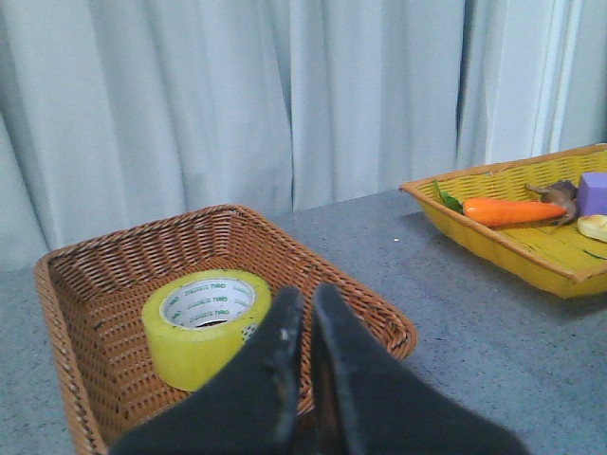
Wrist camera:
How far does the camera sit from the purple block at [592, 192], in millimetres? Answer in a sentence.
In camera coordinates, the purple block at [592, 192] has a depth of 627 mm.

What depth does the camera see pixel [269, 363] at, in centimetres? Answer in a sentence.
The range from the camera to pixel [269, 363] is 7.5 cm.

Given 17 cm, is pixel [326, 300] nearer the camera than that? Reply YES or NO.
YES.

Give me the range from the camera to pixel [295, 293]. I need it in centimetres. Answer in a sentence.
Pixel [295, 293] is at a depth of 10.8 cm.

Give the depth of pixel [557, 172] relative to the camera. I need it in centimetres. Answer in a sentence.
From the viewpoint of this photo, pixel [557, 172] is 73.3 cm away.

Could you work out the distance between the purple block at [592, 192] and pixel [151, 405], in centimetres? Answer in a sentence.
The straight-line distance between the purple block at [592, 192] and pixel [151, 405] is 59.1 cm.

